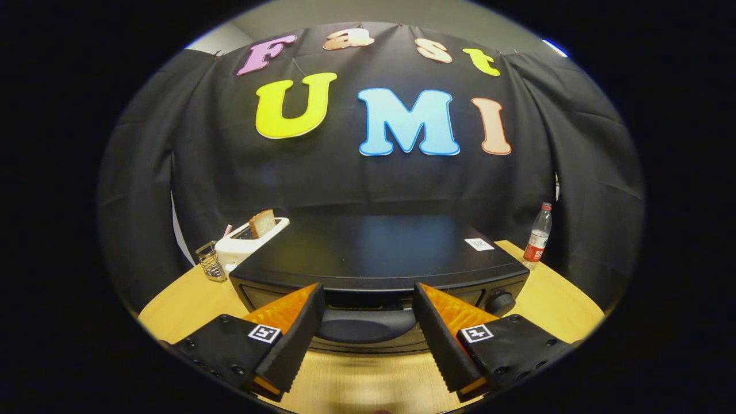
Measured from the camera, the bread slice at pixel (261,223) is 378 millimeters away.
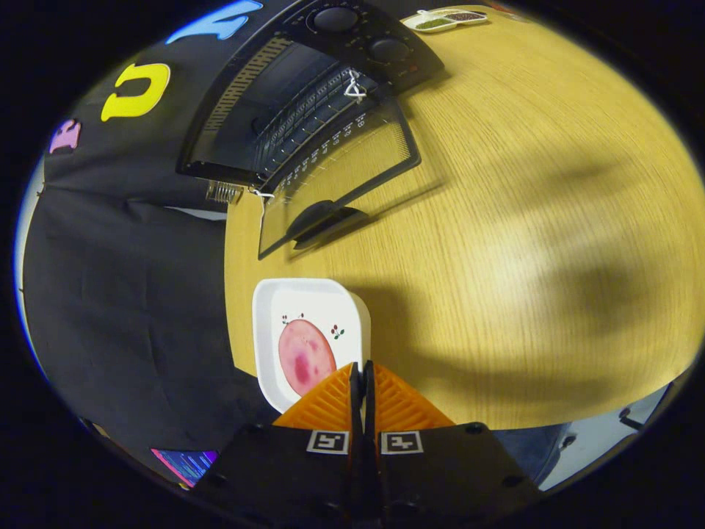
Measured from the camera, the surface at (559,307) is 116 millimeters away.
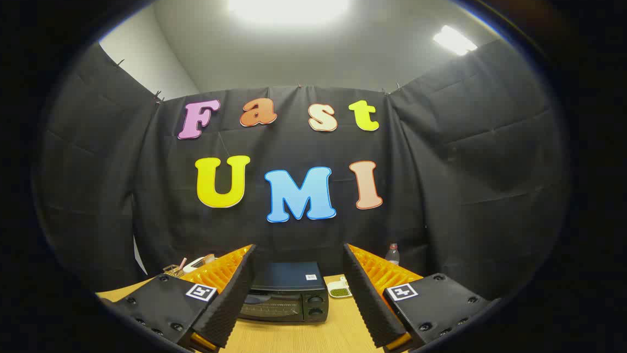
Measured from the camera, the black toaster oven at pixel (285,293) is 357 millimeters away.
